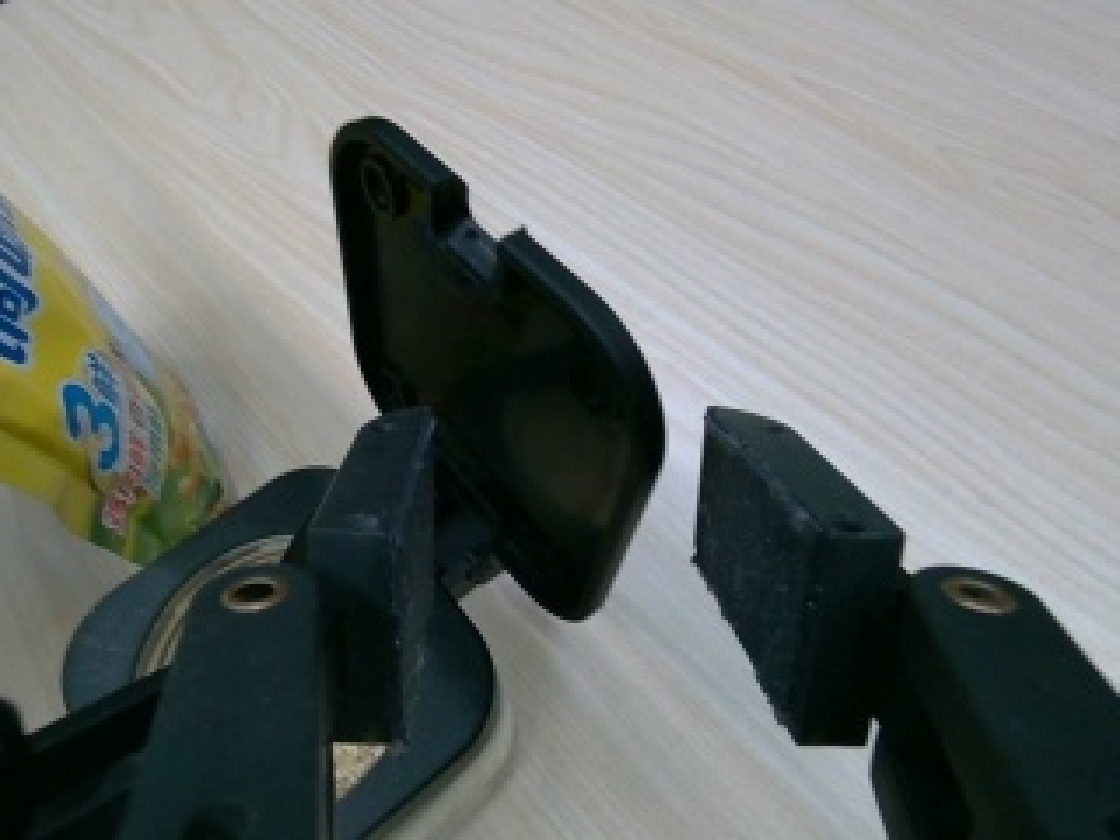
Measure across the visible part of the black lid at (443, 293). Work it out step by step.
True size ≈ 7.4 cm
Opposite edges: (334, 153), (629, 531)
Size in pixels = √((629 − 334)² + (531 − 153)²) = 479 px
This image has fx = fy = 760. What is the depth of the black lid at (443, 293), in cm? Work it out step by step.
Depth = focal length × true size / size in pixels = 760 × 7.4 / 479 = 11.7 cm
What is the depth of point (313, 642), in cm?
6.4
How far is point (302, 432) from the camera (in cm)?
27.5
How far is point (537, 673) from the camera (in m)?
0.226
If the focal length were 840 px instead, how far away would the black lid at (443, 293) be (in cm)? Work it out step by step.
Depth = focal length × true size / size in pixels = 840 × 7.4 / 479 = 13.0 cm
